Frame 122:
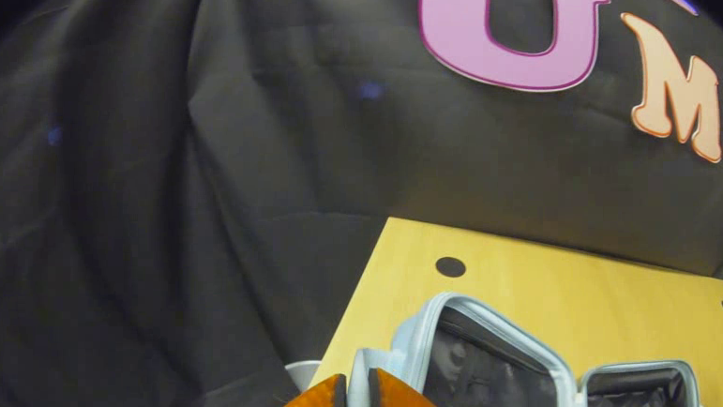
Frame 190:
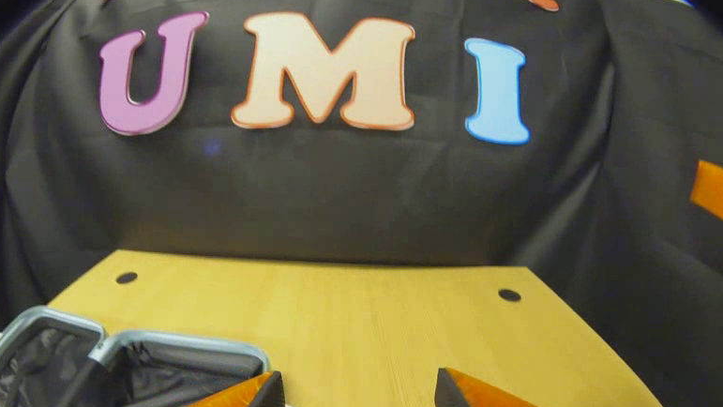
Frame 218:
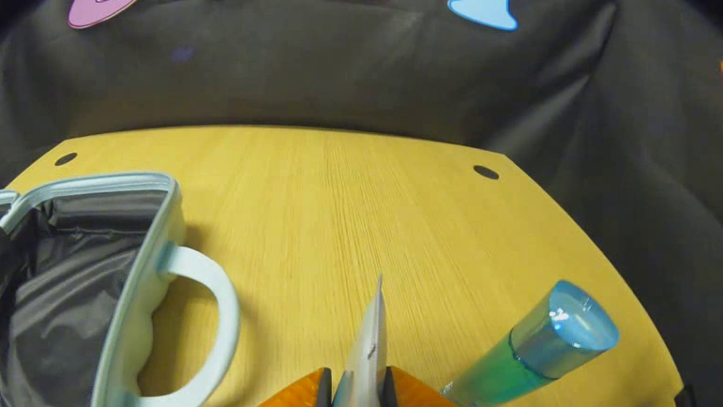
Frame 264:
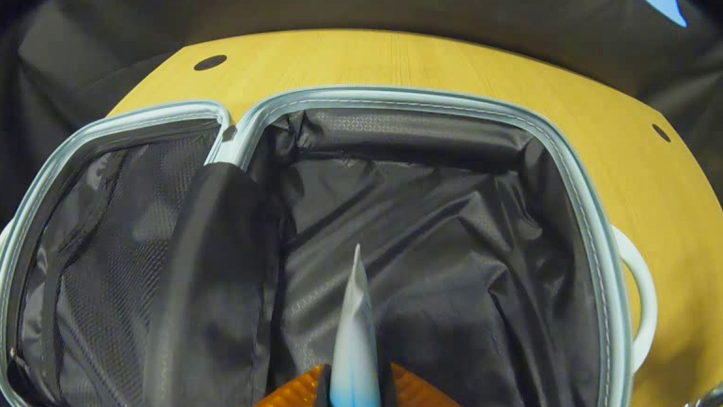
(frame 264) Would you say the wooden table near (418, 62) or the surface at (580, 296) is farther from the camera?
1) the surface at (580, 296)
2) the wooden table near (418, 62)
2
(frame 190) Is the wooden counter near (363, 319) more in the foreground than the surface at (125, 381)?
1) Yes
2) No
2
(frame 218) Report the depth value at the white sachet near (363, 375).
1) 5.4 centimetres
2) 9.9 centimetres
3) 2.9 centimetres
2
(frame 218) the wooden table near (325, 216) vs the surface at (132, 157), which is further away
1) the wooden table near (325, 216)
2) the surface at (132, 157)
2
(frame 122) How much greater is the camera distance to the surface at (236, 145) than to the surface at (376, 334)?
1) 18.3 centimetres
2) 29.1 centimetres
1
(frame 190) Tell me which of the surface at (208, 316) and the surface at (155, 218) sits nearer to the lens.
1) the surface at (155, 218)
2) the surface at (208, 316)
2
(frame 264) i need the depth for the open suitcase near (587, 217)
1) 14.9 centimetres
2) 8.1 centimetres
1
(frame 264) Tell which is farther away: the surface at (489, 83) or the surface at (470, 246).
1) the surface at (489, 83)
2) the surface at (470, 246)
1
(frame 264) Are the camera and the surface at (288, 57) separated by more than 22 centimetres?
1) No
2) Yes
2
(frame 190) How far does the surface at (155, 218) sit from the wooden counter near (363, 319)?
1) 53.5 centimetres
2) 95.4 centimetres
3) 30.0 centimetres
1
